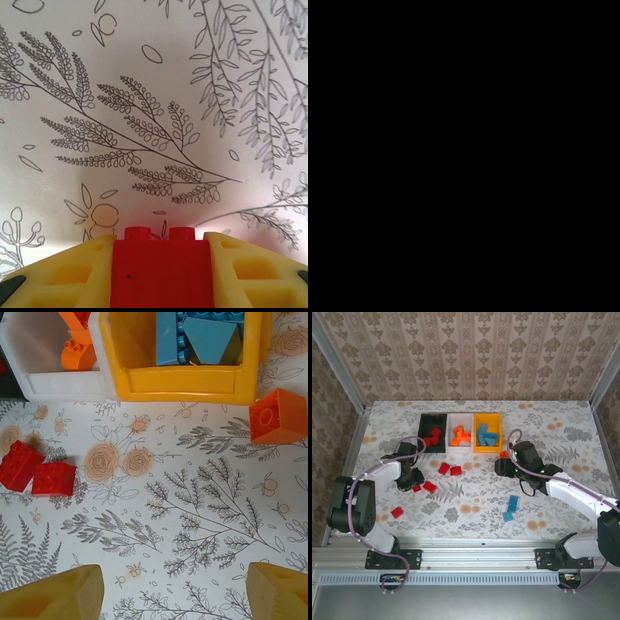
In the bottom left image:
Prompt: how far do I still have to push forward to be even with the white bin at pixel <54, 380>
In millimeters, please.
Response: Approximately 204 millimeters.

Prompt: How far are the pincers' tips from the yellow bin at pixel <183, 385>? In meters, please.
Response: Estimated at 0.158 meters.

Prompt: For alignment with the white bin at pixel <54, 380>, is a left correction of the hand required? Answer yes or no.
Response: yes

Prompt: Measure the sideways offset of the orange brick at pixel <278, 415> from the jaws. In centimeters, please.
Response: Around 7.5 centimeters to the right.

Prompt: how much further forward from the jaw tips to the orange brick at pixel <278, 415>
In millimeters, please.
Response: Approx. 115 millimeters.

